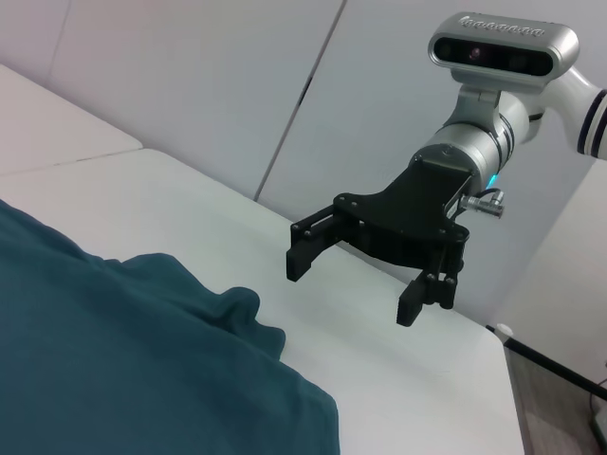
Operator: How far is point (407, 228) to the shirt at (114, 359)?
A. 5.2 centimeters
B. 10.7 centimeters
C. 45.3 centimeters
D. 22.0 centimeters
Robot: D
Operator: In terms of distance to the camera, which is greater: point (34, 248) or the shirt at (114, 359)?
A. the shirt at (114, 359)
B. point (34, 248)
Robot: B
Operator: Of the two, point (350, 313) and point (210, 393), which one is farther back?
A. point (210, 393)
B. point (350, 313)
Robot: B
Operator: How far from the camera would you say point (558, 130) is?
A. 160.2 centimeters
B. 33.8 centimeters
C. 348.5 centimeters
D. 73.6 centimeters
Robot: D
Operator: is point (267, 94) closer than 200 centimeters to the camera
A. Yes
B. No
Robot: A
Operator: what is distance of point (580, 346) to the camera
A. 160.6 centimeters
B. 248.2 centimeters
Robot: B
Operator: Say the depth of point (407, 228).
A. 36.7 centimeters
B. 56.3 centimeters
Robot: A
